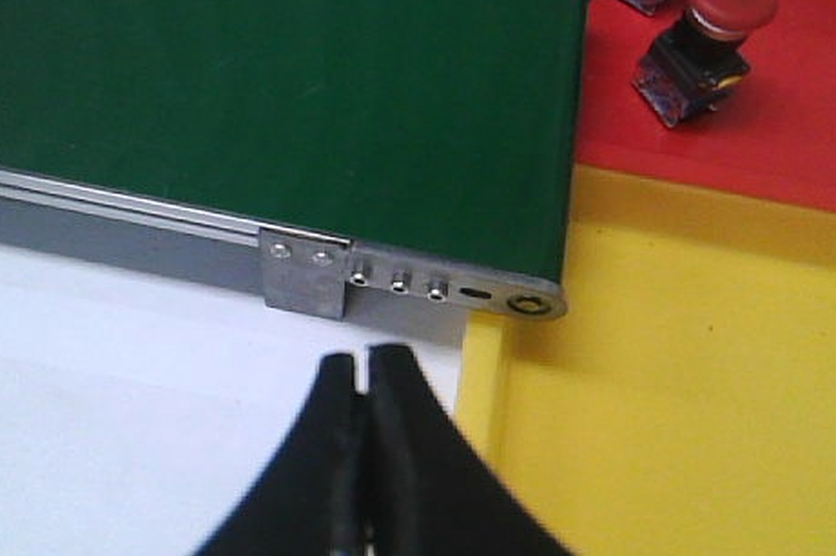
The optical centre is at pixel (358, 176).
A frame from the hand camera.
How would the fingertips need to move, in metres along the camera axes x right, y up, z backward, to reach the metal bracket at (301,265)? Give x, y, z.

(-0.024, -0.001, -0.219)

